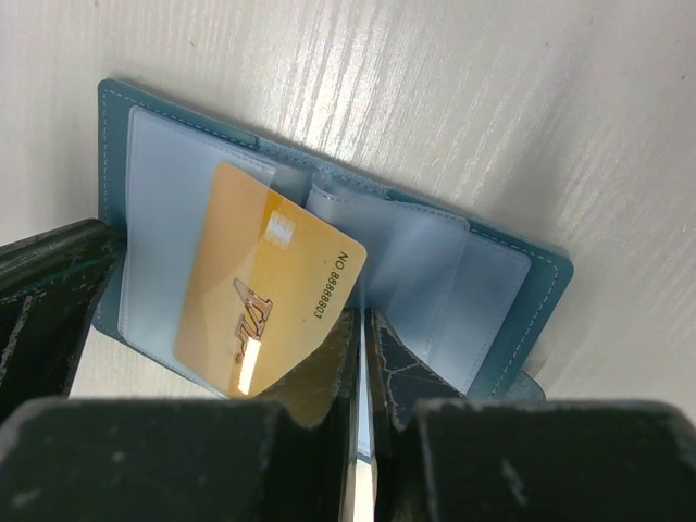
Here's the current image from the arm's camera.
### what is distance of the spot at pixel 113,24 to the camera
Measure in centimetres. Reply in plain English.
The spot at pixel 113,24 is at a depth of 15.0 centimetres.

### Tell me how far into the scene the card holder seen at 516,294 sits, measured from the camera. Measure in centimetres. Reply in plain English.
The card holder seen at 516,294 sits 13.8 centimetres from the camera.

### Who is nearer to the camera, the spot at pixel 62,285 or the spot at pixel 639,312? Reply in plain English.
Measured from the camera, the closer of the spot at pixel 62,285 and the spot at pixel 639,312 is the spot at pixel 639,312.

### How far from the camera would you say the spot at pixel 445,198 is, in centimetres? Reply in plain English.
The distance between the lens and the spot at pixel 445,198 is 13.9 centimetres.

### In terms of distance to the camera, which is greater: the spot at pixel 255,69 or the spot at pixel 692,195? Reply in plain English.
Ranking the spot at pixel 255,69 and the spot at pixel 692,195 by depth, the farther comes out as the spot at pixel 255,69.

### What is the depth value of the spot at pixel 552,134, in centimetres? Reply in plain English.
Relative to the camera, the spot at pixel 552,134 sits at a depth of 12.3 centimetres.

